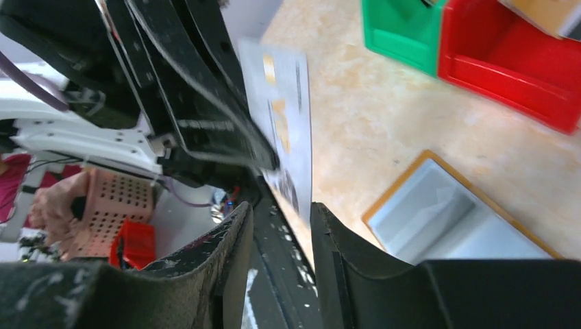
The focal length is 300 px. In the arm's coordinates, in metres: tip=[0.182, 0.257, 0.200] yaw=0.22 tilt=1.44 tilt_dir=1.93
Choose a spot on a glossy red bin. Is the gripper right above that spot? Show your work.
Glossy red bin: at (477, 68)
Going straight down, the gripper lands at: (298, 212)
Gap right in the image ≈ 0.085 m
Gap up in the image ≈ 0.134 m
Image right, in the arm's axes = (cos(yaw), sin(yaw)) = (cos(0.22), sin(0.22)) = (0.976, 0.218)
Image up, in the arm's axes = (-sin(yaw), cos(yaw)) = (-0.218, 0.976)
Move = gap right * image right + gap up * image up = 0.085 * (0.976, 0.218) + 0.134 * (-0.218, 0.976) = (0.054, 0.149) m
Goal = tip + move = (0.182, 0.257) + (0.054, 0.149) = (0.236, 0.406) m
Length of the move = sqrt(0.054^2 + 0.149^2) = 0.158 m
Lined up (within 0.02 m)? 0.158 >= 0.02, so no
